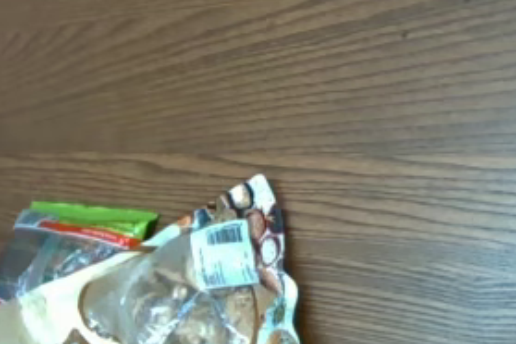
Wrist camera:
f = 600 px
Question: Estimate the white label at (x=221, y=243)'s real width, not how big it looks in the image.
Answer: 0.04 m

Question: Please tell me the depth of the white label at (x=221, y=243) as seen from the camera.
Answer: 0.40 m

